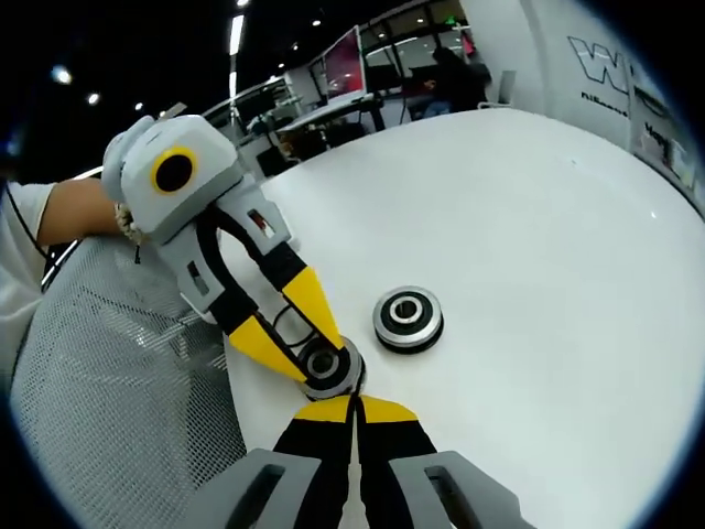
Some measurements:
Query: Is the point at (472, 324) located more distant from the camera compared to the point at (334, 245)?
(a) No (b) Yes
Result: (a) No
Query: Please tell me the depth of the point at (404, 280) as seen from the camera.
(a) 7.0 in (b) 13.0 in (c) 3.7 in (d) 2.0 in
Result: (a) 7.0 in
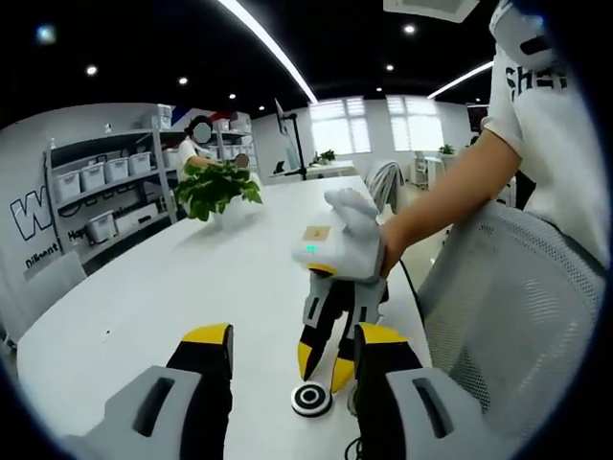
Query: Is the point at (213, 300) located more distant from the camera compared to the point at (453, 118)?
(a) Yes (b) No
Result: (b) No
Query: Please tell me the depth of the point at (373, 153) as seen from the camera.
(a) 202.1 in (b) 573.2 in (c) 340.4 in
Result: (a) 202.1 in
